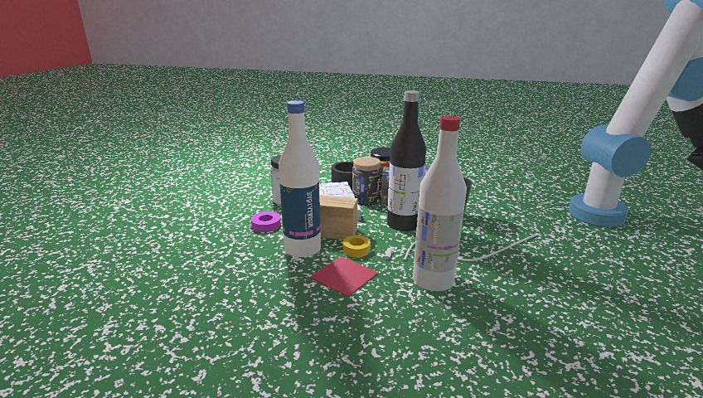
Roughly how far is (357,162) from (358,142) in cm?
53.0

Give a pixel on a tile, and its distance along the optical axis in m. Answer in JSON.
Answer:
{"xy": [344, 276], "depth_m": 0.778}

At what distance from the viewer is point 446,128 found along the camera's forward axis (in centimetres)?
64.6

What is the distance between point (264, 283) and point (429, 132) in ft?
3.67

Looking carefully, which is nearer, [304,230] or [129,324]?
[129,324]

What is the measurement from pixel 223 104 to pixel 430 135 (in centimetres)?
109.2

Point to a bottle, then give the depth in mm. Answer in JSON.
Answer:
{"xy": [440, 214], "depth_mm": 681}

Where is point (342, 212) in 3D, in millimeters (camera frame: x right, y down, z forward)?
(-18, 29, 878)

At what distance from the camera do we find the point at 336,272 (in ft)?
2.59

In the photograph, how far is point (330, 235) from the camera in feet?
2.98

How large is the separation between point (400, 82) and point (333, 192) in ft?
6.23

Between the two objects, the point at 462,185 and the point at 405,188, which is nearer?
the point at 462,185

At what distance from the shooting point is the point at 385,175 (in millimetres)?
1039

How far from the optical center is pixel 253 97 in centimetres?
229.3

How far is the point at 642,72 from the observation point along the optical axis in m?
0.88

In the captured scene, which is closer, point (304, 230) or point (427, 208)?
point (427, 208)

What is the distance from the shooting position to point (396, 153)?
87.7 centimetres

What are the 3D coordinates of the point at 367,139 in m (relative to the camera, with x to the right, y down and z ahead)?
(0.061, -0.223, 1.583)

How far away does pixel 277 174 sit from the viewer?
3.339 ft
